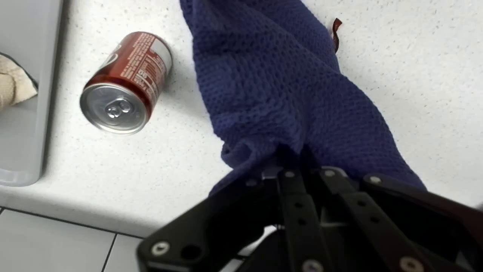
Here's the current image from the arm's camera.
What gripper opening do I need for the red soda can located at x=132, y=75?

Around 0.054 metres, I'd say.

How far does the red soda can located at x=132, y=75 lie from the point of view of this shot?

Looks like 0.226 metres.

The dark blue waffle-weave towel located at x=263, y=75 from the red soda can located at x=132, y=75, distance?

It comes to 0.134 metres.

